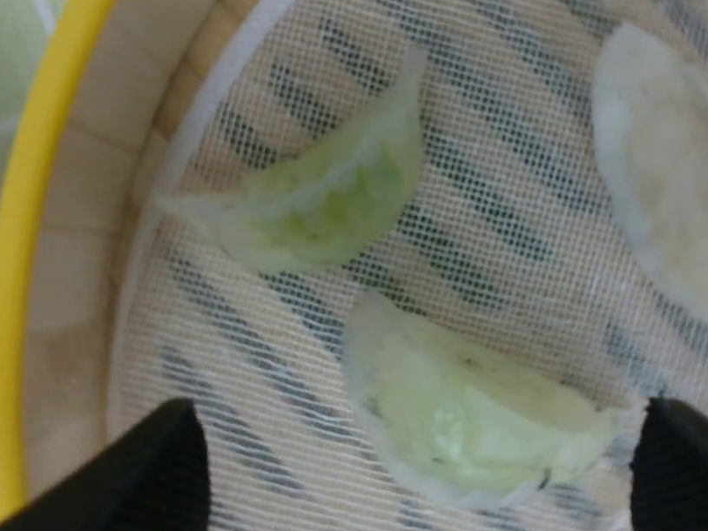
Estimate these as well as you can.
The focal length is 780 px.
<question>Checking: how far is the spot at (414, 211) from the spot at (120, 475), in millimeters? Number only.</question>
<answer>83</answer>
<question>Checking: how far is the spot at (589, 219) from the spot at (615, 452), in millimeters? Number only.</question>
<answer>48</answer>
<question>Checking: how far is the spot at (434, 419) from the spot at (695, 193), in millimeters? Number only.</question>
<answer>70</answer>
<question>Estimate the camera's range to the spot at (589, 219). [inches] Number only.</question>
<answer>6.2</answer>
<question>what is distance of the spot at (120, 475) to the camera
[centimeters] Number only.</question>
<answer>9.2</answer>
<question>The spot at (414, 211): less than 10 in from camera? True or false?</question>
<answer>True</answer>
